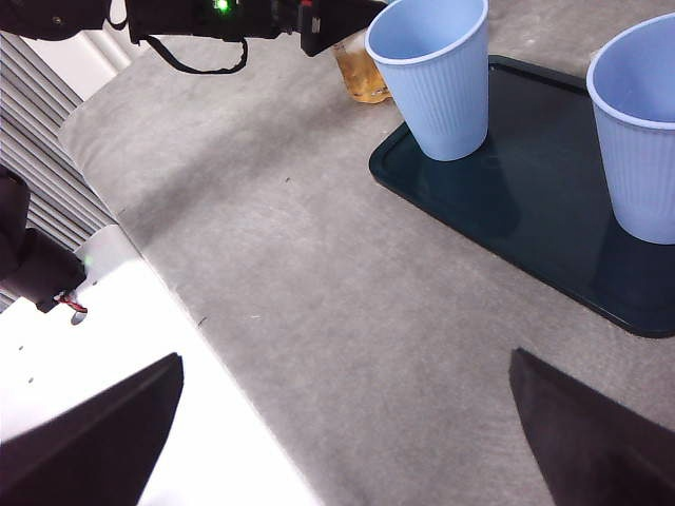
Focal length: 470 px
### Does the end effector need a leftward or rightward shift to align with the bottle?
Right

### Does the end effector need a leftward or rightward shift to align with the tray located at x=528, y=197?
Right

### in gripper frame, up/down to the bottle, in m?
0.054 metres up

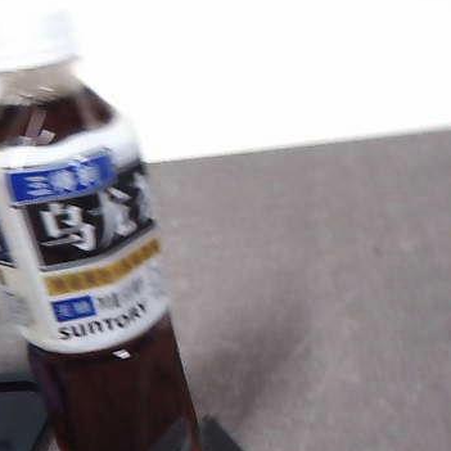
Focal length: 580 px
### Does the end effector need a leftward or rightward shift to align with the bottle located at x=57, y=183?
Left

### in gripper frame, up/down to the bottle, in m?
0.041 metres up

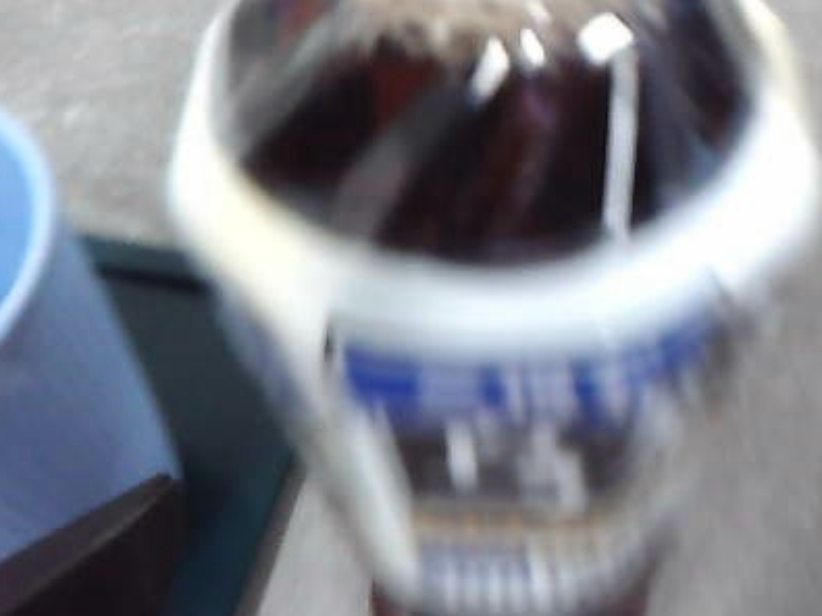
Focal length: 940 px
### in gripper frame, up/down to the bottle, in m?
0.053 metres up

